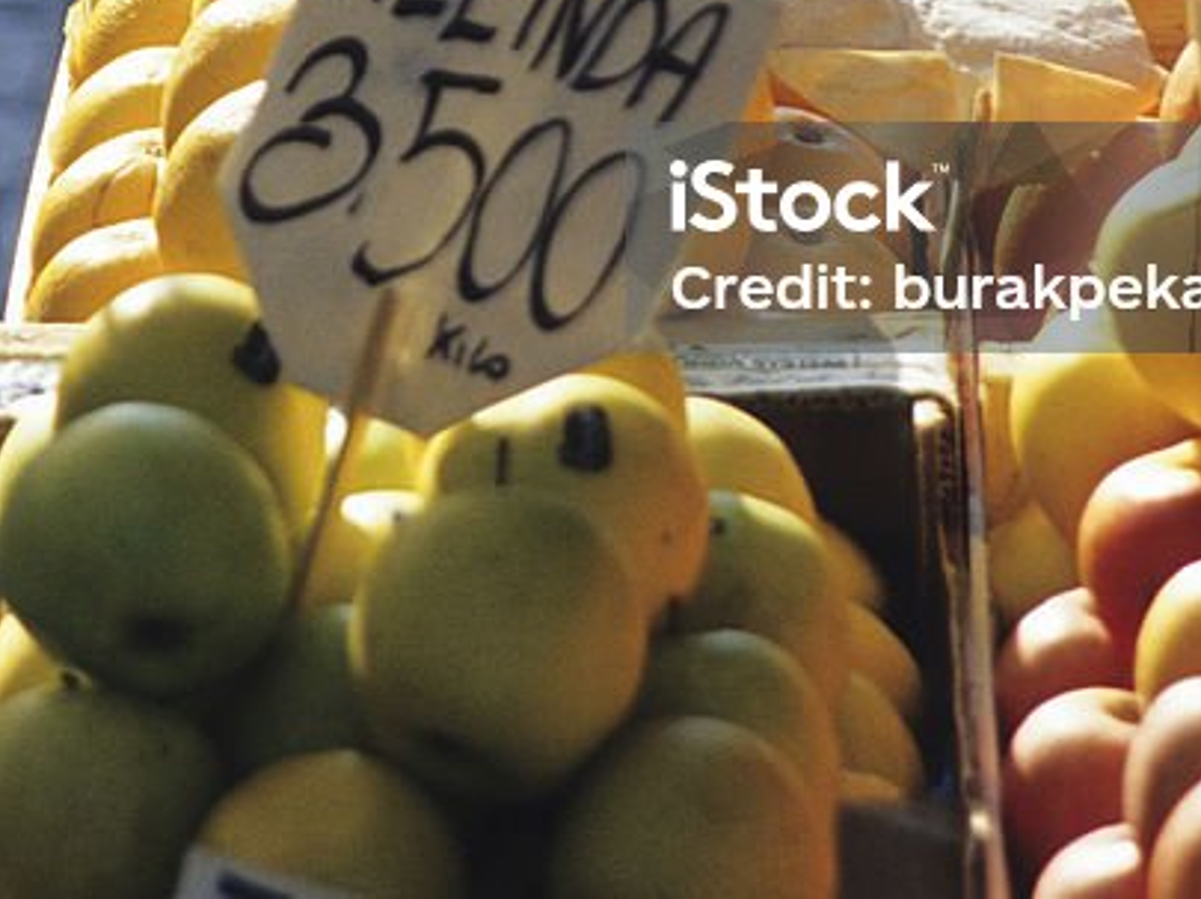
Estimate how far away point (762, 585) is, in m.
2.398
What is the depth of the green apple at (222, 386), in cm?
240.5
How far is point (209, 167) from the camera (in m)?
2.491
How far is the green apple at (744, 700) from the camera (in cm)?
235.4
